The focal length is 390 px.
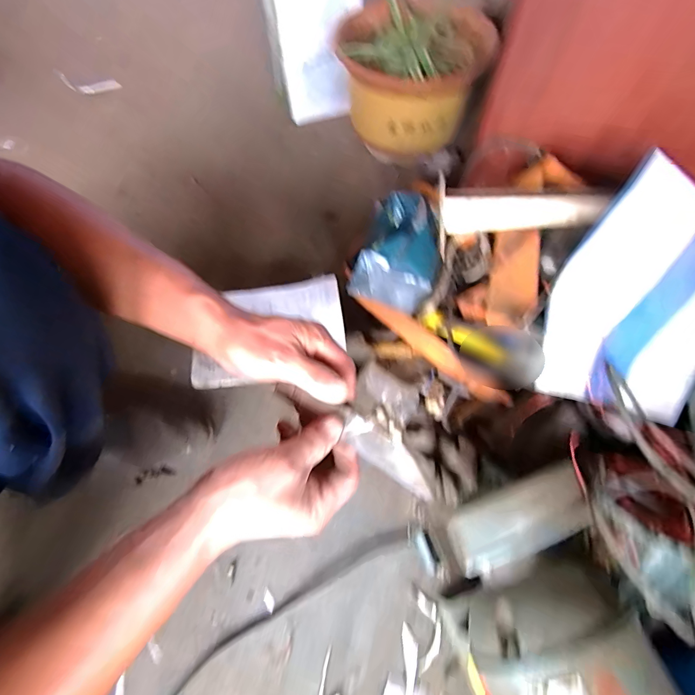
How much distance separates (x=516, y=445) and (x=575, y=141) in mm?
465

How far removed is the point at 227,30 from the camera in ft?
4.009

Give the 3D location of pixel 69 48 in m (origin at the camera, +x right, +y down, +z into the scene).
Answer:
(-0.728, -0.783, 1.020)

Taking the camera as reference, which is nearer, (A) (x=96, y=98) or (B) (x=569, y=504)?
(B) (x=569, y=504)

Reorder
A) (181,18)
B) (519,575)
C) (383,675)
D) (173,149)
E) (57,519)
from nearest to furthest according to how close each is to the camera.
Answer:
(519,575), (383,675), (57,519), (173,149), (181,18)

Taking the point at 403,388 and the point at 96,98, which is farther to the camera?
the point at 96,98

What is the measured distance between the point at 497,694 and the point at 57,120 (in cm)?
136.5

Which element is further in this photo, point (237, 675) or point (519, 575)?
point (237, 675)

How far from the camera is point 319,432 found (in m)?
0.303

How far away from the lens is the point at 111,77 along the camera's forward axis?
3.170 feet

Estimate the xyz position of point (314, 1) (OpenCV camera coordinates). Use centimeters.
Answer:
(-5.7, -60.6, 68.1)

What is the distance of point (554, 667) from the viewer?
279mm

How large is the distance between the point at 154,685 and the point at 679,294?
27.49 inches

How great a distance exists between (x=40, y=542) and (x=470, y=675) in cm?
57.5

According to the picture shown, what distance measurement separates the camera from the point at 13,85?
996mm

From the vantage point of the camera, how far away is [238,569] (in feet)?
1.573

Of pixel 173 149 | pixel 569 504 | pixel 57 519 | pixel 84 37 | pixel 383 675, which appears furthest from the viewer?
pixel 84 37

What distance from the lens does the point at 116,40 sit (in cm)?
104.9

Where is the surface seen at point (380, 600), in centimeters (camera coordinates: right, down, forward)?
(3.9, 30.5, 46.9)

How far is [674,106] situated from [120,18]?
1399 mm

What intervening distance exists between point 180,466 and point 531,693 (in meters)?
0.437

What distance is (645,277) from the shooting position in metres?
0.369

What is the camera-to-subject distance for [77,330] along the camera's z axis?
254mm
